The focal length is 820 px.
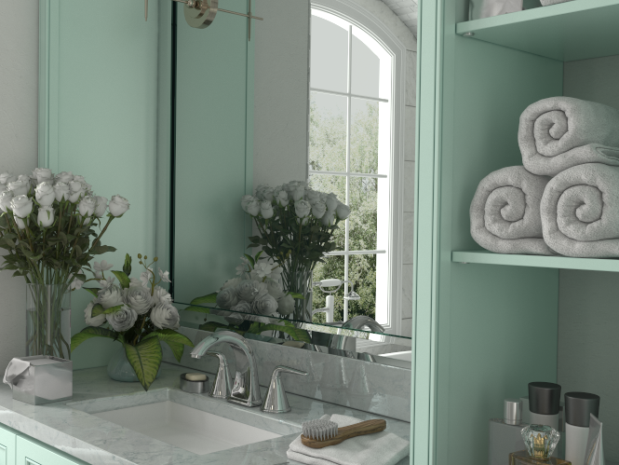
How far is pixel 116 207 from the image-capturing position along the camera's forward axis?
2332 millimetres

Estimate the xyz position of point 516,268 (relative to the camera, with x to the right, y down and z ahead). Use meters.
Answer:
(0.41, 0.07, 1.69)

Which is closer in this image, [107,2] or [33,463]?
[33,463]

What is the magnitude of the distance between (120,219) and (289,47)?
84 cm

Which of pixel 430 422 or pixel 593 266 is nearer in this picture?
pixel 593 266

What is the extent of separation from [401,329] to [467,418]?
0.54 m

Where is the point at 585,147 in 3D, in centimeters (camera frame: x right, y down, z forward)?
(44, -14, 137)

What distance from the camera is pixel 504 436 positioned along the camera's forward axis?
4.48m

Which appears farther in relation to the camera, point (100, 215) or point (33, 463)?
point (100, 215)

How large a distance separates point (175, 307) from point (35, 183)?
667mm

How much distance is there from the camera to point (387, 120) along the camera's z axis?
7.03 feet

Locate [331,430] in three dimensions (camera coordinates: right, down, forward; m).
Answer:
(0.05, 0.42, 1.75)

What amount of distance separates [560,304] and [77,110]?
1.62 m

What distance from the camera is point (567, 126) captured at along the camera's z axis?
55.1 inches

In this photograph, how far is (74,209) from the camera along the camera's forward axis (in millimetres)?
2540

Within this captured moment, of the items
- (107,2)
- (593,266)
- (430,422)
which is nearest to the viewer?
(593,266)

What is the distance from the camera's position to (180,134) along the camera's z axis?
9.09 ft

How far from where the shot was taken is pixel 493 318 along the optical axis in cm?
164

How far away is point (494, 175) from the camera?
1.47 m

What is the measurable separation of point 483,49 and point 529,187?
0.32m

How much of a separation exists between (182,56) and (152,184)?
1.48ft

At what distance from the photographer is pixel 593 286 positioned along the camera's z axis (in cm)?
176

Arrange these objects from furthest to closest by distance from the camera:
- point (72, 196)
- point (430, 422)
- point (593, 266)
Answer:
1. point (72, 196)
2. point (430, 422)
3. point (593, 266)
